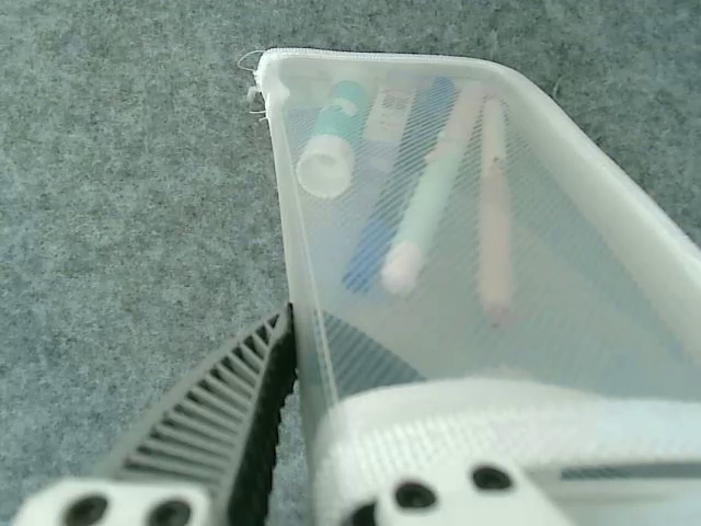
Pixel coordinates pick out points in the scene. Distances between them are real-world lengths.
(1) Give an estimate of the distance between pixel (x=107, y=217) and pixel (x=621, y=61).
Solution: A string stretched from pixel (x=107, y=217) to pixel (x=621, y=61) would measure 10.9 inches.
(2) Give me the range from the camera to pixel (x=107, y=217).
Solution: The estimated depth of pixel (x=107, y=217) from the camera is 9.5 inches.
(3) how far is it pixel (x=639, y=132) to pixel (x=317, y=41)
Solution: Pixel (x=317, y=41) lies at a distance from pixel (x=639, y=132) of about 6.9 inches.
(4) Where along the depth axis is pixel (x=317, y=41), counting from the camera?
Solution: In this image, the depth of pixel (x=317, y=41) is roughly 10.0 inches.
